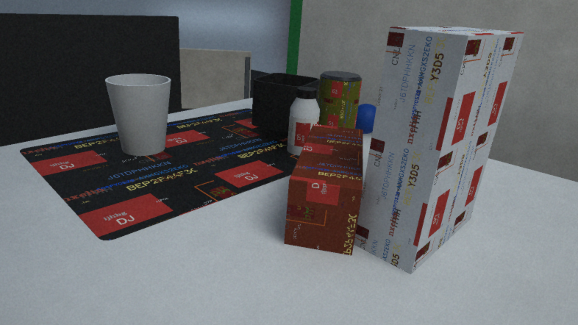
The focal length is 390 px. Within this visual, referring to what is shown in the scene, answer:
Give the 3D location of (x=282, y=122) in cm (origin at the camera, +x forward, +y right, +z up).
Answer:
(71.1, -1.3, 7.4)

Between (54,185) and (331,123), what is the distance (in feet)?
1.290

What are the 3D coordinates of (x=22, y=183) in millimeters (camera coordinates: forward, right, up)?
(462, -325, -26)

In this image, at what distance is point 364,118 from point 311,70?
0.387m

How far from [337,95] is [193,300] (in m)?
0.389

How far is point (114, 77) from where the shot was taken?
56.2cm

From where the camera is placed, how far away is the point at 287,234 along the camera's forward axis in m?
0.382

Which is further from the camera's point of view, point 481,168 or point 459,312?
point 481,168

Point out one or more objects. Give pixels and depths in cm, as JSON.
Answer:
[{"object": "can", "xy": [339, 98], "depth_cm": 59.8}, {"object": "ball", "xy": [365, 118], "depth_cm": 71.0}, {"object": "box", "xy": [432, 137], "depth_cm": 31.4}, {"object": "cup", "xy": [140, 111], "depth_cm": 53.1}]

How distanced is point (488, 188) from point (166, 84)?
1.561ft

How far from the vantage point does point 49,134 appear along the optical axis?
3.025 ft

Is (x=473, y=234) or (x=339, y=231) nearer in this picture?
(x=339, y=231)

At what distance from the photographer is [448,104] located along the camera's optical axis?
299 mm

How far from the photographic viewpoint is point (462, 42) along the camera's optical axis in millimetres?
282

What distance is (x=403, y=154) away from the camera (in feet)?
1.098

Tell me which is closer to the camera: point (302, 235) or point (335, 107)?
point (302, 235)

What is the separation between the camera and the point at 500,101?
39.7 cm

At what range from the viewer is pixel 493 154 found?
2.689ft
